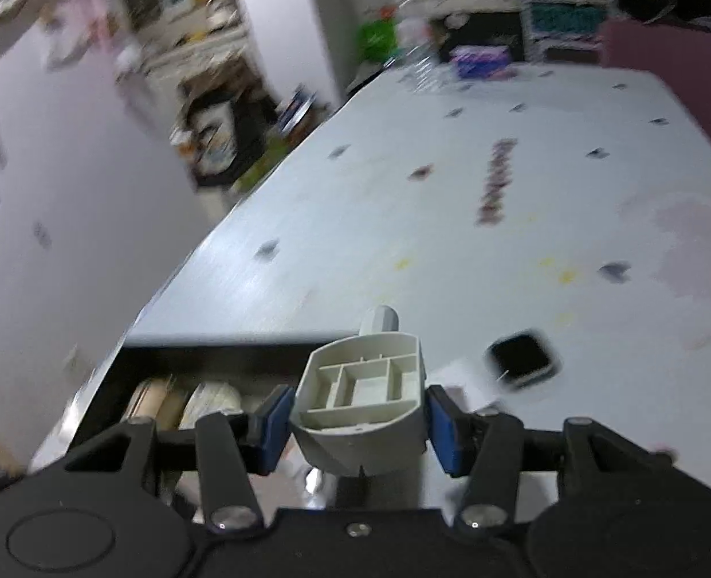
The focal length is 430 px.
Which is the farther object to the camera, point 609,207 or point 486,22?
point 486,22

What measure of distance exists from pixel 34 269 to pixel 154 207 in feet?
1.530

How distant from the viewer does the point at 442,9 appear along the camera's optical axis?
1655mm

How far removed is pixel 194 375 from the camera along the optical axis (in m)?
0.312

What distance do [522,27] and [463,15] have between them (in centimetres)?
28.2

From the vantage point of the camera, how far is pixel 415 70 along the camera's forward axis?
0.799 metres

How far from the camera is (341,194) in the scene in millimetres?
539

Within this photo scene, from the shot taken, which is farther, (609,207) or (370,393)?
(609,207)

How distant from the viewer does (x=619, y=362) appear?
0.269m

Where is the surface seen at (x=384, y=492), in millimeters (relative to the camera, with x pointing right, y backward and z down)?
(18, -244, 126)

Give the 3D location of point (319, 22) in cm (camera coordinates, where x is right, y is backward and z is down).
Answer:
(-18.2, -183.8, -133.1)

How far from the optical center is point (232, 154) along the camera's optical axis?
145.4cm

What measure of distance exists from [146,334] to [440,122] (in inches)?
21.39

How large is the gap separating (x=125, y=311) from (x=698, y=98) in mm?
2227

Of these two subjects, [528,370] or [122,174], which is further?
[122,174]

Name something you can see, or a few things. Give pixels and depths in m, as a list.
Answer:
- smartwatch [519,359]: 0.282 m
- box [216,343]: 0.280 m
- white case [460,379]: 0.267 m

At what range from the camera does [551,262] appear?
36.3 centimetres

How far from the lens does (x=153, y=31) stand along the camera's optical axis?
2.643m
